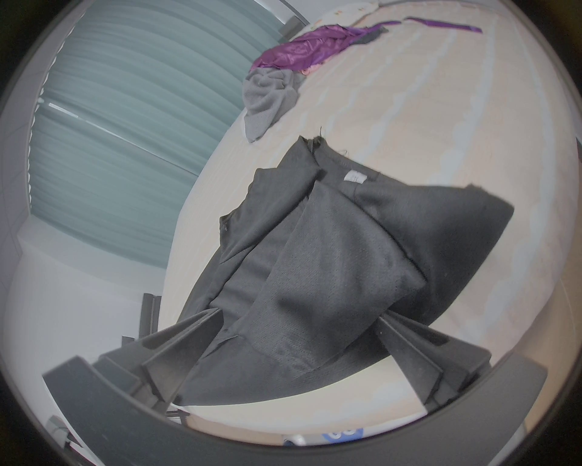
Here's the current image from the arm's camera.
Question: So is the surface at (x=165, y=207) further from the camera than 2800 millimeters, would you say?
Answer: No.

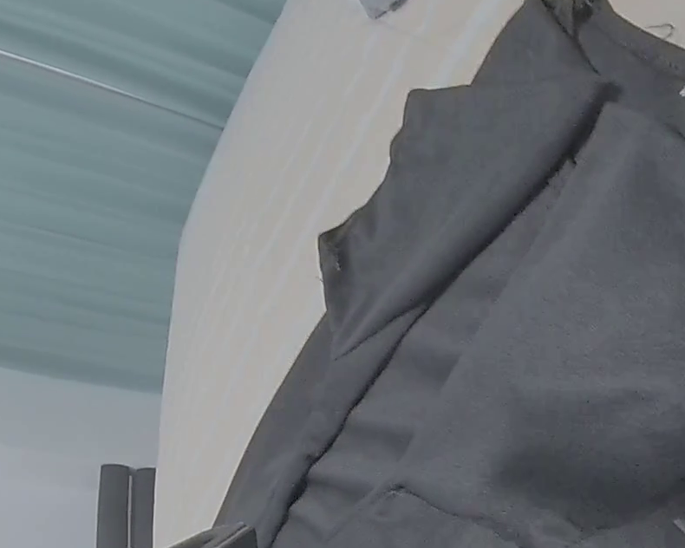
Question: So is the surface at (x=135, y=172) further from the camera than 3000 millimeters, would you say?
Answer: No.

